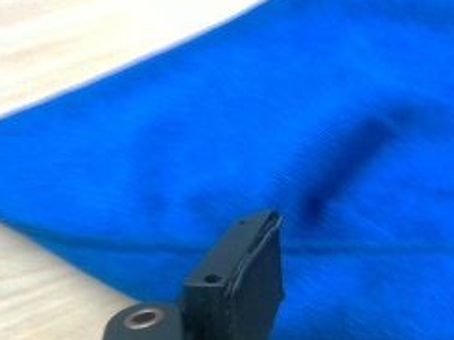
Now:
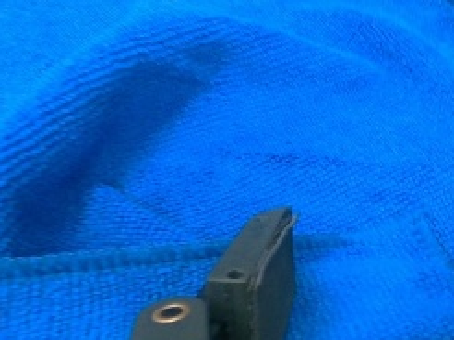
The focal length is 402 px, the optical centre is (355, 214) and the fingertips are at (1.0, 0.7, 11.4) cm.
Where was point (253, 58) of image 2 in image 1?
[429, 120]
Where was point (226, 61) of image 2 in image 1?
[412, 122]
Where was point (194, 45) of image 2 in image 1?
[395, 109]
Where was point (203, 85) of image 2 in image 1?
[396, 138]
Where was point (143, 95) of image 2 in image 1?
[358, 140]
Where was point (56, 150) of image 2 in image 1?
[318, 175]
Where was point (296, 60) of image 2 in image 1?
out of view
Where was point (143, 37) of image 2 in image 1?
[368, 102]
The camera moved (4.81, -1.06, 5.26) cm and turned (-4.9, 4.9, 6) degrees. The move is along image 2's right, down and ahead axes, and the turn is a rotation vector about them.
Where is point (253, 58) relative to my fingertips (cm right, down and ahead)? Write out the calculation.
In image 1: (429, 120)
Lens distortion: small
With the camera's turn undone = (429, 120) rotated by (4.9, -4.9, -6) degrees = (383, 79)
Shift in x = 383 - 253 = 130 px
Pixels from centre = 383 - 355 = 28 px
Depth = (focal length · move right - pixels from centre · move ahead) / shift = (402 · 4.81 - 28 · 5.26) / 130 = (1933.62 - 147.28) / 130 = 1786.34 / 130 = 13.7 cm
Right of the camera = (x - centre x) · depth / focal length = (253 - 355) · 13.7 / 402 = -3.5 cm
Down from the camera = (y - centre y) · depth / focal length = (58 - 214) · 13.7 / 402 = -5.3 cm
From the fingertips = (right, down, depth) - fingertips = (-3.5, -5.3, 13.7) - (1.0, 0.7, 11.4) = (-4.5, -6.0, 2.3) cm
Between the fingers? no
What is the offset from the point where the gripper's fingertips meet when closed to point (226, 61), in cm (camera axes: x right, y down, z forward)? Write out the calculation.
In image 1: (412, 122)
Lens distortion: small
With the camera's turn undone = (412, 122) rotated by (4.9, -4.9, -6) degrees = (366, 82)
Shift in x = 366 - 226 = 140 px
Pixels from centre = 366 - 355 = 11 px
Depth = (focal length · move right - pixels from centre · move ahead) / shift = (402 · 4.81 - 11 · 5.26) / 140 = (1933.62 - 57.86) / 140 = 1875.76 / 140 = 13.4 cm
Right of the camera = (x - centre x) · depth / focal length = (226 - 355) · 13.4 / 402 = -4.3 cm
Down from the camera = (y - centre y) · depth / focal length = (61 - 214) · 13.4 / 402 = -5.1 cm
From the fingertips = (right, down, depth) - fingertips = (-4.3, -5.1, 13.4) - (1.0, 0.7, 11.4) = (-5.3, -5.8, 2.0) cm
Between the fingers? no
